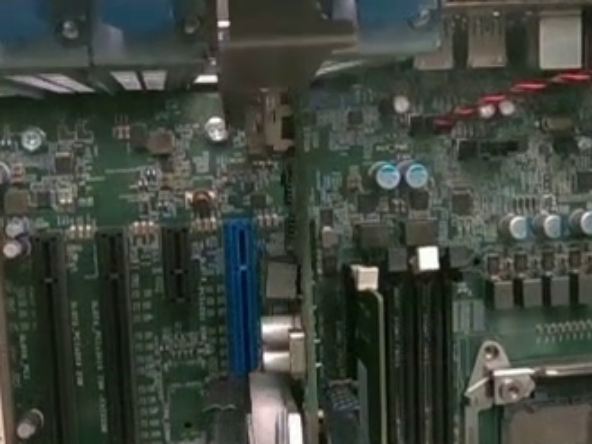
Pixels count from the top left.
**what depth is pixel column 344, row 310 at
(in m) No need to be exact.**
0.25 metres

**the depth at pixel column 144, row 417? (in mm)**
238 millimetres

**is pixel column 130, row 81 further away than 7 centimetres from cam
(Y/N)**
Y

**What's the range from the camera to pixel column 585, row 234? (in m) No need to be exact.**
0.26 metres

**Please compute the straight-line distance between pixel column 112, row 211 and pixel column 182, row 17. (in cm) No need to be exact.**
12 centimetres

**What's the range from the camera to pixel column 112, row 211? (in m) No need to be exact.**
0.23 metres

